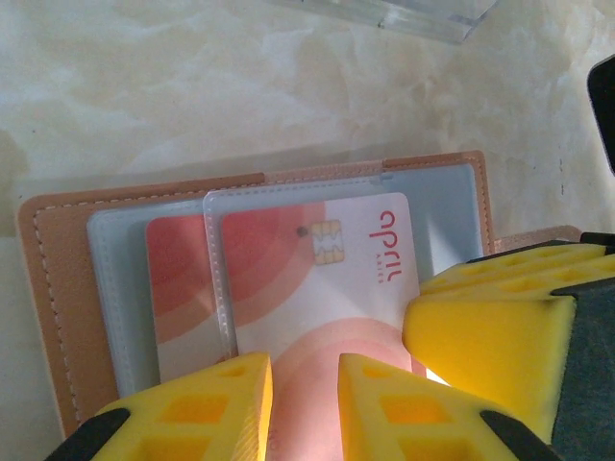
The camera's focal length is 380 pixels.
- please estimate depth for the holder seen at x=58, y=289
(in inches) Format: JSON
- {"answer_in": 3.3}
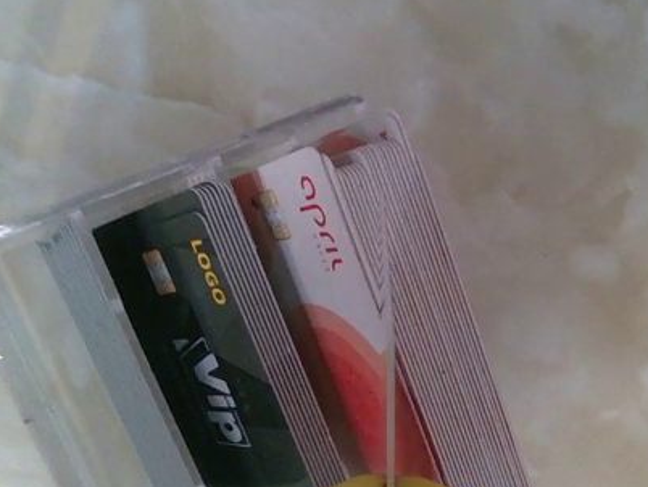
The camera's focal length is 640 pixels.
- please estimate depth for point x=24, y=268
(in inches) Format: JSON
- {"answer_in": 7.6}
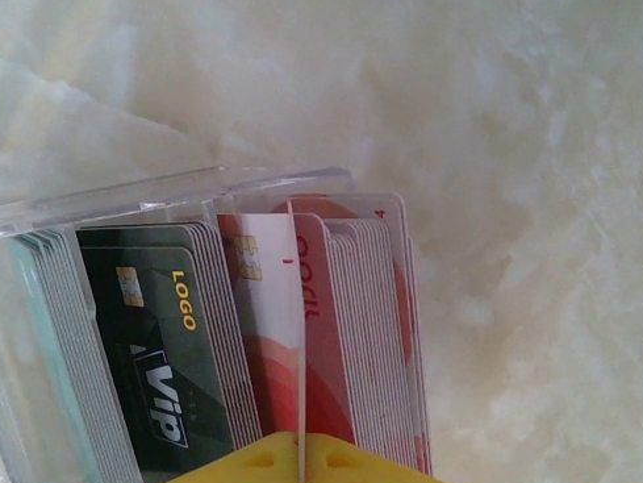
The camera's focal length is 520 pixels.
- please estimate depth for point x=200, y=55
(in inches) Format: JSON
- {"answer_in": 6.6}
